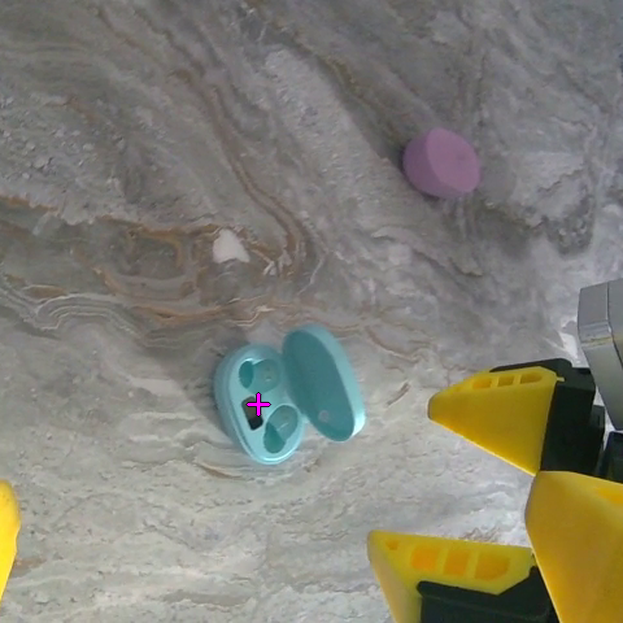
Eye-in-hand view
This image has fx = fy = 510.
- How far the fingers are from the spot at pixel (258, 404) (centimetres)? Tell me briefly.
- About 15.2 centimetres from the spot at pixel (258, 404).
